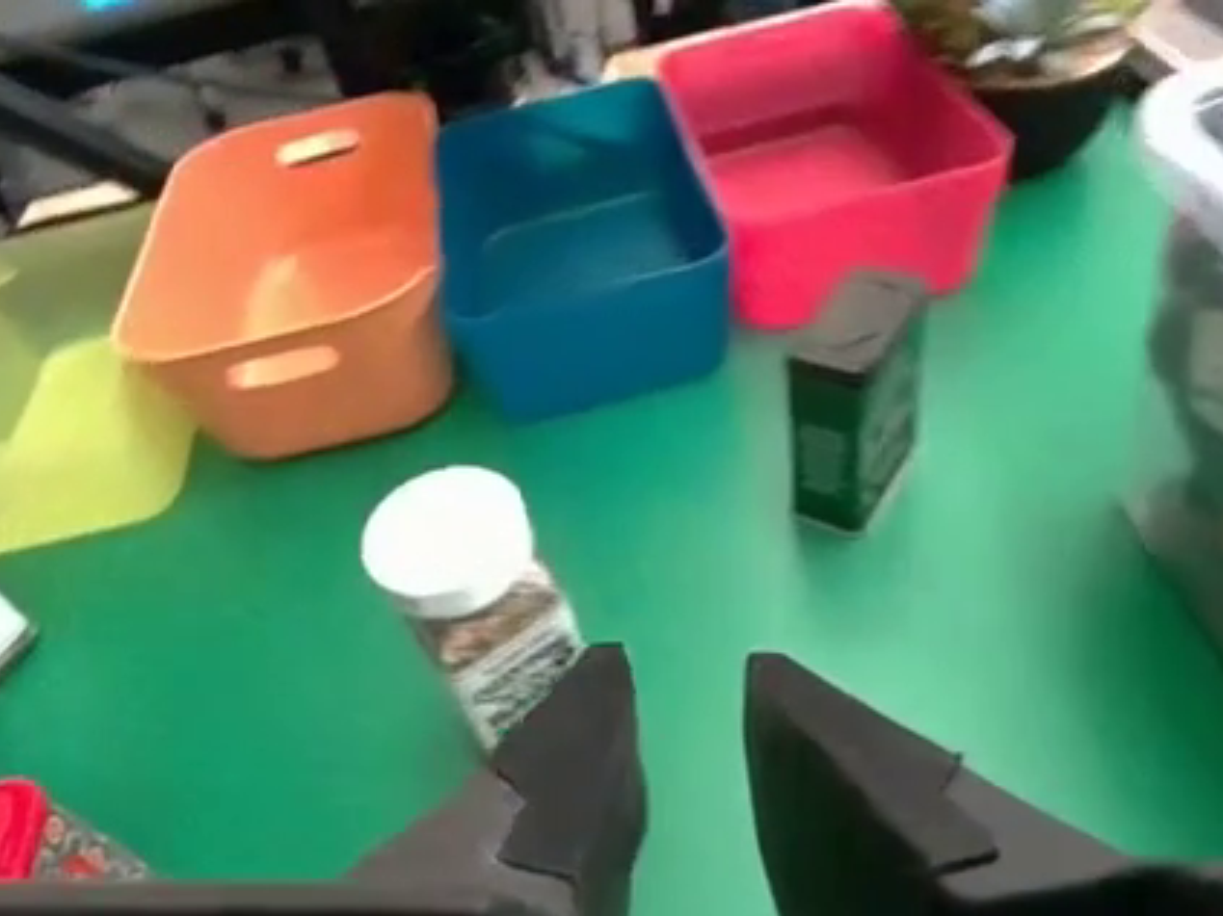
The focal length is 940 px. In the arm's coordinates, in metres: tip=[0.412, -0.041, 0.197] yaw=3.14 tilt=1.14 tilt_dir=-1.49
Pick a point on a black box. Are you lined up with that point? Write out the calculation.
Black box: at (857, 391)
Spot straight below the gripper: below the image
Offset right in the image ≈ 0.057 m
Offset up in the image ≈ 0.186 m
Image right, in the arm's axes = (cos(yaw), sin(yaw)) = (cos(3.14), sin(3.14)) = (-1.000, 0.002)
Image up, in the arm's axes = (-sin(yaw), cos(yaw)) = (-0.002, -1.000)
Move = offset right × image right + offset up × image up = 0.057 × (-1.000, 0.002) + 0.186 × (-0.002, -1.000) = (-0.057, -0.186) m
Goal = tip + move = (0.412, -0.041) + (-0.057, -0.186) = (0.355, -0.227) m
Length of the move = √((-0.057)² + (-0.186)²) = 0.195 m
Lined up (within 0.02 m)? 0.195 ≥ 0.02, so no
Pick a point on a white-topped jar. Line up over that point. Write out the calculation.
White-topped jar: at (461, 590)
Spot straight below the gripper: below the image
Offset right in the image ≈ -0.063 m
Offset up in the image ≈ 0.099 m
Image right, in the arm's axes = (cos(yaw), sin(yaw)) = (cos(3.14), sin(3.14)) = (-1.000, 0.002)
Image up, in the arm's axes = (-sin(yaw), cos(yaw)) = (-0.002, -1.000)
Move = offset right × image right + offset up × image up = -0.063 × (-1.000, 0.002) + 0.099 × (-0.002, -1.000) = (0.063, -0.099) m
Goal = tip + move = (0.412, -0.041) + (0.063, -0.099) = (0.475, -0.140) m
Length of the move = √(0.063² + (-0.099)²) = 0.117 m
Lined up before the move (within 0.02 m)? 0.117 ≥ 0.02, so no
